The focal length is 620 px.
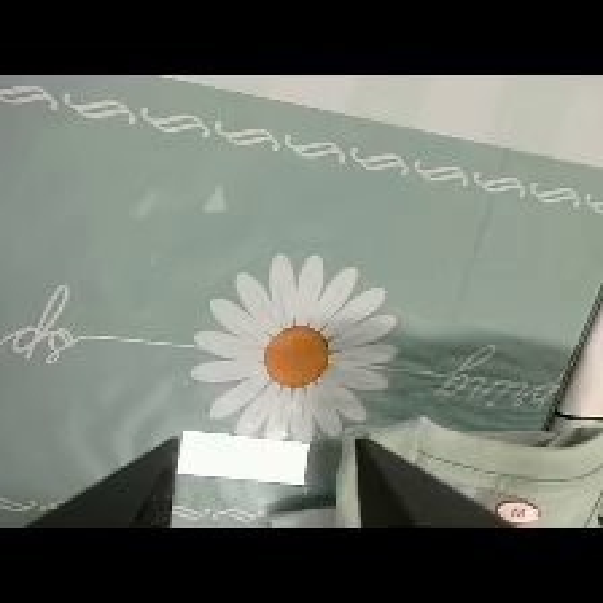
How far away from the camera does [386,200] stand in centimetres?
33.9

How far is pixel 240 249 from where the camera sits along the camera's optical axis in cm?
33.5

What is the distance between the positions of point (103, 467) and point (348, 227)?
0.203m

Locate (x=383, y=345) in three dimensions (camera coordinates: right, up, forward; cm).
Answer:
(7.3, -0.6, 37.3)

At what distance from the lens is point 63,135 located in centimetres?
29.7

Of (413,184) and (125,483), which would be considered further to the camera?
(413,184)

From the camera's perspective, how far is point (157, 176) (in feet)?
1.025

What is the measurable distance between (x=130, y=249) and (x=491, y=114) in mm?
204

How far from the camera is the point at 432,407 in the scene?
396 millimetres

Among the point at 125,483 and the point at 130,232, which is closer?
the point at 125,483

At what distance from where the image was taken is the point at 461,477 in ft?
1.268

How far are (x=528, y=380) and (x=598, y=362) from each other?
42 millimetres

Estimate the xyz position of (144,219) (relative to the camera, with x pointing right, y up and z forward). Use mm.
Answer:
(-61, 61, 320)

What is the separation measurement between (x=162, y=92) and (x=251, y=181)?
61mm

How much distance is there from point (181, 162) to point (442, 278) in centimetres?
16.4

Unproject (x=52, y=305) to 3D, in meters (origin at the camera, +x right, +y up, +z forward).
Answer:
(-0.112, 0.016, 0.329)

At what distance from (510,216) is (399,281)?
0.072m

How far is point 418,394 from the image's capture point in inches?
15.38

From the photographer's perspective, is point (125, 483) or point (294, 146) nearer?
point (125, 483)

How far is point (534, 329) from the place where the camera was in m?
0.385

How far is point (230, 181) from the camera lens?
320mm
